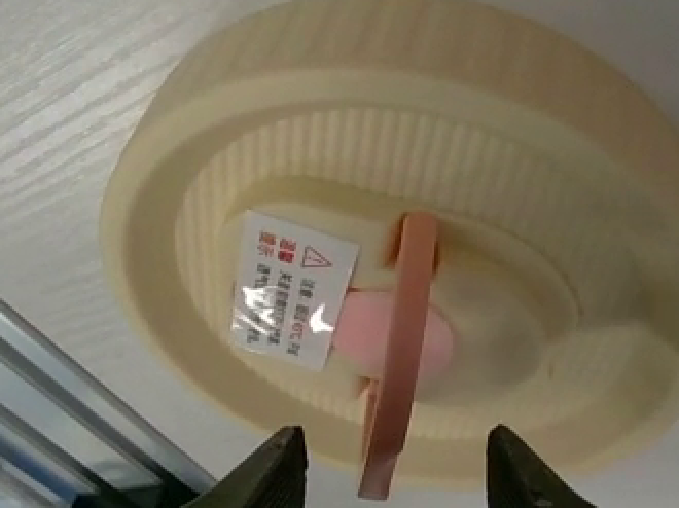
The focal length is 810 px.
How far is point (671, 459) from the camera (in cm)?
20.0
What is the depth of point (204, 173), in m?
0.137
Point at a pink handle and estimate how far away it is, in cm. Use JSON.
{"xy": [391, 395], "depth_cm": 12.8}
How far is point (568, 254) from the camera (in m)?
0.134
